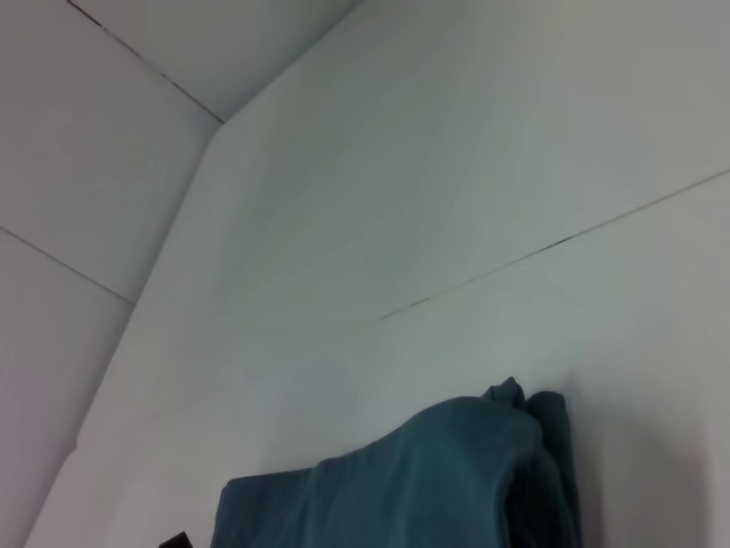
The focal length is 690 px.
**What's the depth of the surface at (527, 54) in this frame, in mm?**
548 millimetres.

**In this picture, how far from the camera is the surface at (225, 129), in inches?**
46 inches.

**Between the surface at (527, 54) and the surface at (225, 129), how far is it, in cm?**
72 centimetres.

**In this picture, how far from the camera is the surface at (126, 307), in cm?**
100 centimetres.

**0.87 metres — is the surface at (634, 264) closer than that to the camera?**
Yes.

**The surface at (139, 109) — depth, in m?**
1.11 metres.

